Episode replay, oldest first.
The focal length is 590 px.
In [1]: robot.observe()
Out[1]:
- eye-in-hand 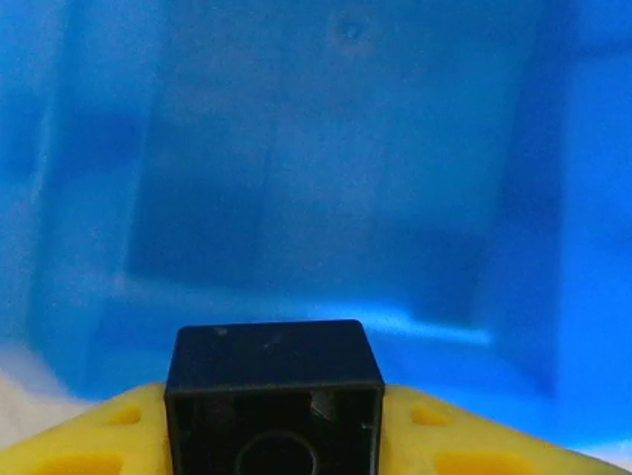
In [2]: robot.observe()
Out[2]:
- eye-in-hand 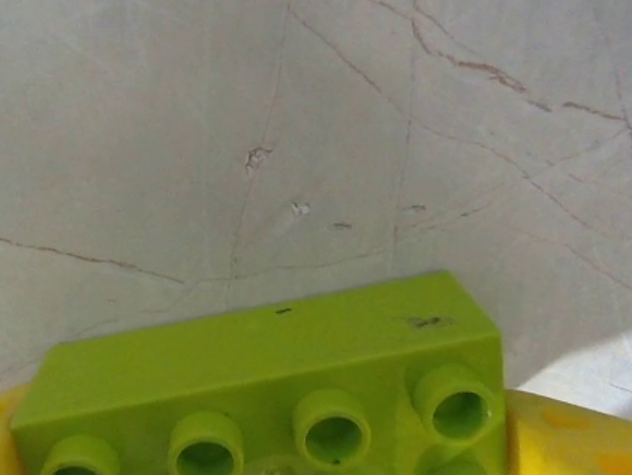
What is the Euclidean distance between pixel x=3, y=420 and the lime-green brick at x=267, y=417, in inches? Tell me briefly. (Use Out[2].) About 1.4 inches.
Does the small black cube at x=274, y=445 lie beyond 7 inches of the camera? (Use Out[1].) No.
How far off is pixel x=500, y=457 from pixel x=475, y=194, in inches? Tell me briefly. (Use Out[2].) Approximately 1.5 inches.
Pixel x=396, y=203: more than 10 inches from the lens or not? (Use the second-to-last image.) No.
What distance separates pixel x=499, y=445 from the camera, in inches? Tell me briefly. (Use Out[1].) Around 2.9 inches.
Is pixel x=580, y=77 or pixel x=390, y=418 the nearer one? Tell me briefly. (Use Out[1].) Should be pixel x=390, y=418.
